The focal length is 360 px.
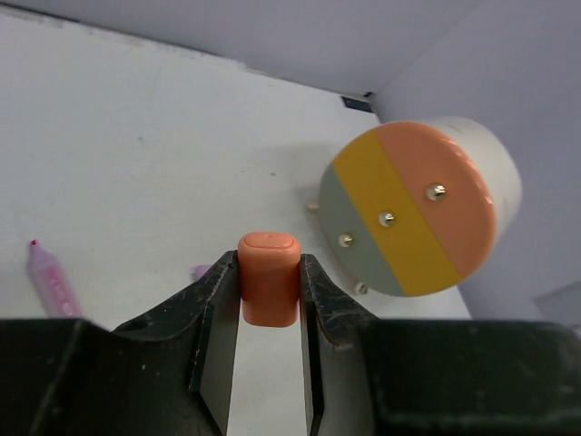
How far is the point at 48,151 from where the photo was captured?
39.1 centimetres

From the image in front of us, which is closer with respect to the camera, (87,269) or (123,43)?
(87,269)

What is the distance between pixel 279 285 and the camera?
0.446 ft

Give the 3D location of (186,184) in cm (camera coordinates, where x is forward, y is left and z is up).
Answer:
(47.6, 13.0, 4.9)

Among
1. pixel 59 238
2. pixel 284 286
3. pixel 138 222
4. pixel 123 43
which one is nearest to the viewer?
pixel 284 286

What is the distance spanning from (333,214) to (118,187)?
0.297 meters

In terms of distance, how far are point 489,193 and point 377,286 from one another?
202 millimetres

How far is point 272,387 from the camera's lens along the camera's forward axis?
42.4 cm

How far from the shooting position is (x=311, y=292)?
0.099 m

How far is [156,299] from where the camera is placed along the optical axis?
15.41 inches

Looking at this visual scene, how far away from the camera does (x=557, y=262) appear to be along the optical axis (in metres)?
0.668

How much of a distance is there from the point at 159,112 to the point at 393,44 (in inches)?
21.61

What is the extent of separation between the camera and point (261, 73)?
0.712 m

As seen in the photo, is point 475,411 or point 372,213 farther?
point 372,213

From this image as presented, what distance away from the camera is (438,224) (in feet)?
1.417

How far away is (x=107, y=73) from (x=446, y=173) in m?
0.457

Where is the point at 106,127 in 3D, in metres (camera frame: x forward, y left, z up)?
(0.444, 0.222, 0.118)

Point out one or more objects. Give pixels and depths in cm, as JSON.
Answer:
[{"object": "orange cap", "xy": [269, 278], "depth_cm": 13.4}]
